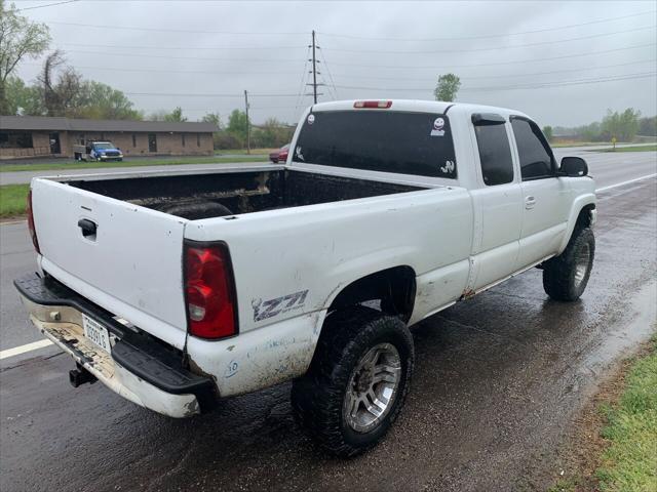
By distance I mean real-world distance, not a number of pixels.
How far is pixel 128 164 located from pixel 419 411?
35065 mm

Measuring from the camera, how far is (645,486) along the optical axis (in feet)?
8.37

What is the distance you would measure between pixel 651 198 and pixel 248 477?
14522 mm

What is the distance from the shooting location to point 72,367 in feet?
12.7

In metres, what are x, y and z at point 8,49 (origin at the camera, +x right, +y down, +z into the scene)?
(-36.50, -22.44, 58.31)

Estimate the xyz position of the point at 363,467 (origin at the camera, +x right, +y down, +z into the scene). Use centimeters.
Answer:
(19, 121, 279)

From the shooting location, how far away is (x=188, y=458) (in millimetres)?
2855

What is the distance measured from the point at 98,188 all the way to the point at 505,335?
357 centimetres

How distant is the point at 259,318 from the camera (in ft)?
7.41

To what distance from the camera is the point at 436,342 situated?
14.4 ft

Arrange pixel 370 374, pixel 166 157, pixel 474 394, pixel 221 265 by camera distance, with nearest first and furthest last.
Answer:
pixel 221 265 → pixel 370 374 → pixel 474 394 → pixel 166 157

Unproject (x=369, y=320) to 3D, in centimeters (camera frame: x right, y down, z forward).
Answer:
(22, 40, 277)

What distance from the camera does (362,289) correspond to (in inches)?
119

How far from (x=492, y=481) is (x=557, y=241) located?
2.87 metres

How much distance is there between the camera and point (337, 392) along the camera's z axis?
2.60m

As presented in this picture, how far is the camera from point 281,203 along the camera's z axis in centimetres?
477

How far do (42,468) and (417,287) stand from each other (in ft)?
7.63

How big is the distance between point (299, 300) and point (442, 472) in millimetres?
1274

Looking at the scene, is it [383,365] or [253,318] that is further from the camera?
[383,365]

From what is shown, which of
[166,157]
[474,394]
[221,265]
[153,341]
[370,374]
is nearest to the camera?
[221,265]

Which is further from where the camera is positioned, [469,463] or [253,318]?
[469,463]

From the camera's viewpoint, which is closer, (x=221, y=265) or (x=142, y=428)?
(x=221, y=265)

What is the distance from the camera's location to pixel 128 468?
109 inches
